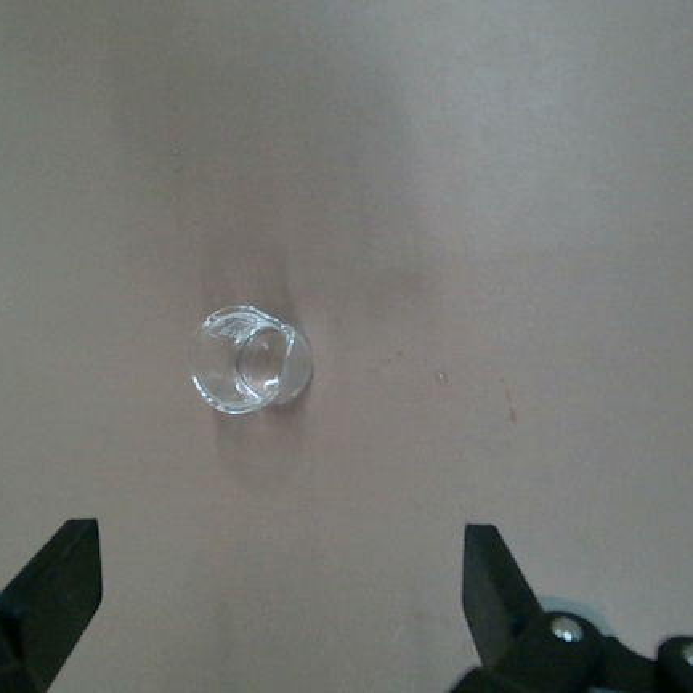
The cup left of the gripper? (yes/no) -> yes
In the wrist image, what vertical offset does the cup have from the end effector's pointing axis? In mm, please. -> 10 up
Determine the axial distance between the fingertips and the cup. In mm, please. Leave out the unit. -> 177
